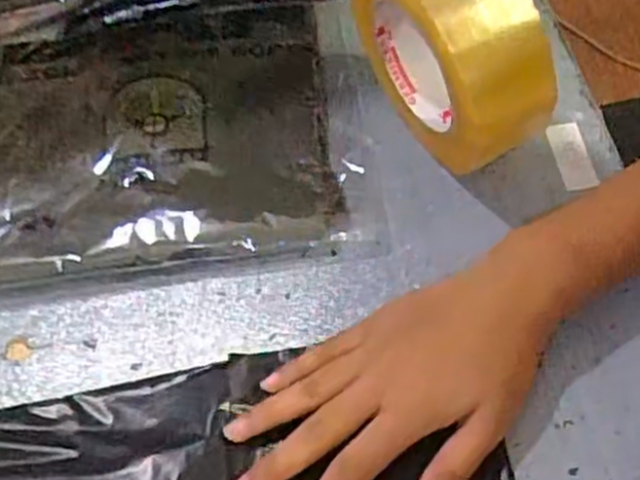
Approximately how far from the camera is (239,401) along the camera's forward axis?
0.380 meters

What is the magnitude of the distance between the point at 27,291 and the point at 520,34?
29.6 centimetres

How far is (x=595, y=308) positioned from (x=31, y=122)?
35.1 cm

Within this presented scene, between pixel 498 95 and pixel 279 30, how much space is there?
8.17 inches

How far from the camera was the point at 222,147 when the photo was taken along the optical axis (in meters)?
0.466

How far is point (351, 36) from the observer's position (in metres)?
0.519

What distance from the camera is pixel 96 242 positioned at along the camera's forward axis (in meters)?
0.440

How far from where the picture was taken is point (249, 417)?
372 millimetres

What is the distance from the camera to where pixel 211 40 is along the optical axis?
520 millimetres

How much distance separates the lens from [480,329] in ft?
1.112

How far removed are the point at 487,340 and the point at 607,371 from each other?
71 millimetres

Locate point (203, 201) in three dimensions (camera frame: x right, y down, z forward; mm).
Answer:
(-62, -22, 440)

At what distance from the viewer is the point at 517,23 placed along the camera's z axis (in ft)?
1.172

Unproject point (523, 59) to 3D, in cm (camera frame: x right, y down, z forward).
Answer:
(10.2, -8.9, 35.9)

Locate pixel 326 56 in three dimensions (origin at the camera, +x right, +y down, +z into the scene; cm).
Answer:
(0.8, -12.3, 50.9)

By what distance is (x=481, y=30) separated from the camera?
34.9cm

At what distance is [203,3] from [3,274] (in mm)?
224
